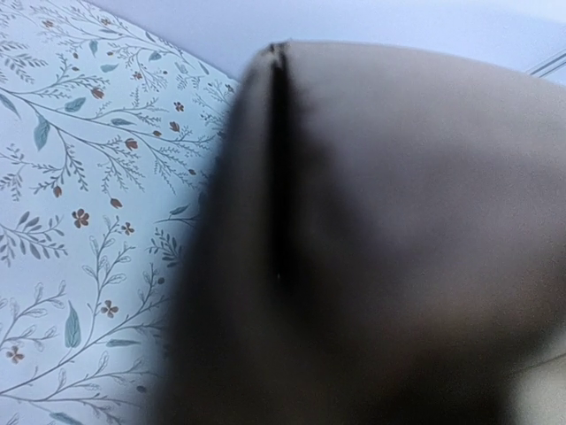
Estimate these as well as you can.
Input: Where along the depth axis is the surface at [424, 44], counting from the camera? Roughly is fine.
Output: 20 inches
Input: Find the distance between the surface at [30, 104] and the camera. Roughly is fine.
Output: 8 inches
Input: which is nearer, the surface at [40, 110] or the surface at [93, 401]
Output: the surface at [93, 401]
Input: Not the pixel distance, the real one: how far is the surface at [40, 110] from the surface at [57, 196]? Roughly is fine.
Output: 4 inches
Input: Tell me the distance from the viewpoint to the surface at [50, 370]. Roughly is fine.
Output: 6 inches
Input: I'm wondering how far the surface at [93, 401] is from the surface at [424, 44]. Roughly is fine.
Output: 29 inches
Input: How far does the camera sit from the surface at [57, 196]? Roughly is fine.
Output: 8 inches
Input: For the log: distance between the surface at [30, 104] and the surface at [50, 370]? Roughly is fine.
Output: 9 inches
